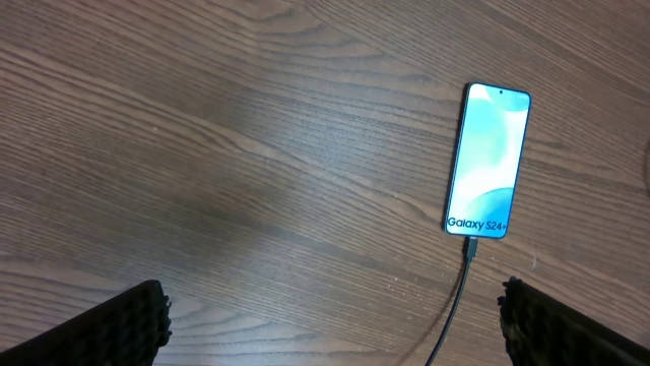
1. Give me the depth of the surface at column 163, row 163.
[A] 18.6 cm
[B] 44.7 cm
[C] 28.8 cm
C
2. What's the distance from my viewpoint to the surface at column 280, row 338?
[A] 58.6 cm
[B] 32.8 cm
B
3. What's the depth to the surface at column 470, row 230?
[A] 34.7 cm
[B] 22.0 cm
A
